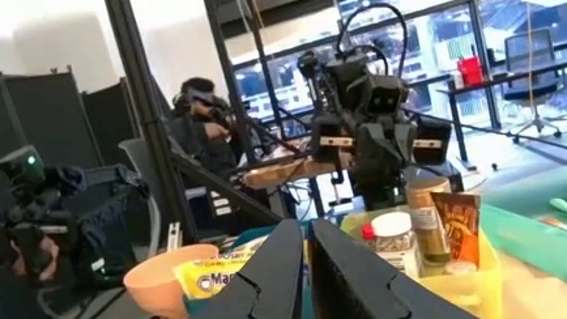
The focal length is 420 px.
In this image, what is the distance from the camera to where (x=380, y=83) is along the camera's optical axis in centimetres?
57.2

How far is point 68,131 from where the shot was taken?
334.5 centimetres

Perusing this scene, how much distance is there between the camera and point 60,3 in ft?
13.377

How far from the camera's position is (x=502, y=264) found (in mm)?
549

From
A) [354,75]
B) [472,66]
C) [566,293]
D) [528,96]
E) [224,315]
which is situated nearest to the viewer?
[224,315]

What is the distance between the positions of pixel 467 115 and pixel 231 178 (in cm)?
332.1

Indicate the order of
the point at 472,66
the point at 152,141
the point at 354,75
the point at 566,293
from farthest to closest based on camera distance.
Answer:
the point at 472,66
the point at 152,141
the point at 354,75
the point at 566,293

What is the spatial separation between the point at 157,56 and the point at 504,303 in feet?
13.816

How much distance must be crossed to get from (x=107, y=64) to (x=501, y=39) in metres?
3.994

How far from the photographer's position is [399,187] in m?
0.718

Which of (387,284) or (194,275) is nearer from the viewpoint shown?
(387,284)

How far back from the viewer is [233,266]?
0.497 metres

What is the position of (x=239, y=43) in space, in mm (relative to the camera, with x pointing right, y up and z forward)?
(-480, 1257, 4640)

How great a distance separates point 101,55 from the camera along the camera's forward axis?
4.095m

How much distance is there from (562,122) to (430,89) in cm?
133.9

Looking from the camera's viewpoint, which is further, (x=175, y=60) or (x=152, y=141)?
(x=175, y=60)

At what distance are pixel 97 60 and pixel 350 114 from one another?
407.7 cm

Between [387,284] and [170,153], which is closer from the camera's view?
[387,284]

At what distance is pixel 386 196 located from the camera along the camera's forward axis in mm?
713

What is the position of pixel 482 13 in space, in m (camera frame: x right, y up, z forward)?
(2.058, 1.505, 4.458)

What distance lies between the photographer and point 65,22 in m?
4.090

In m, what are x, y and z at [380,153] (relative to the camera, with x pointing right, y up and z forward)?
(0.122, 0.007, 0.541)

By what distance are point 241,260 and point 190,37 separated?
13.173 ft
